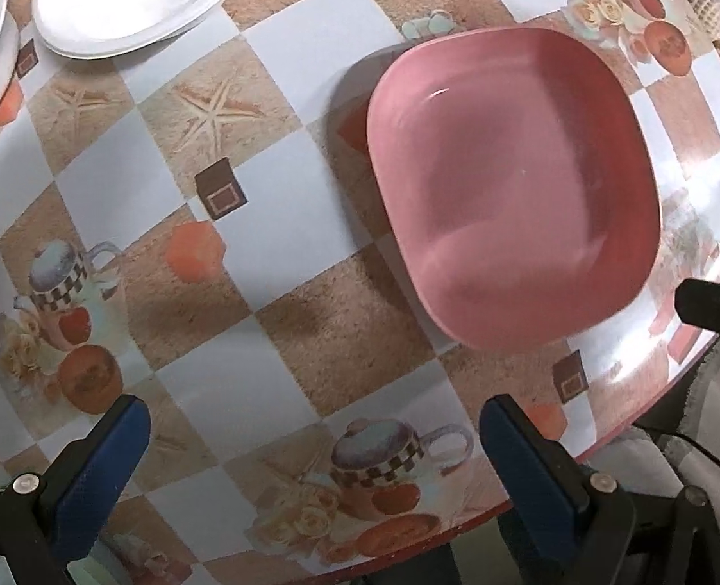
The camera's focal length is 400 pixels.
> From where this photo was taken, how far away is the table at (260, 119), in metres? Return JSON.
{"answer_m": 0.164}
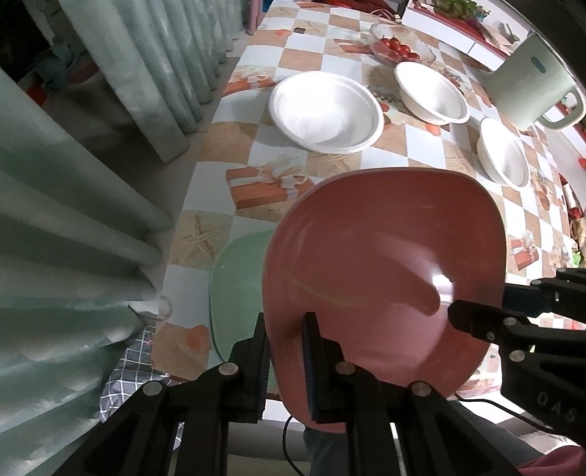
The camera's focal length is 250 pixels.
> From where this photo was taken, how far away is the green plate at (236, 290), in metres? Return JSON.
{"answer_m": 0.217}
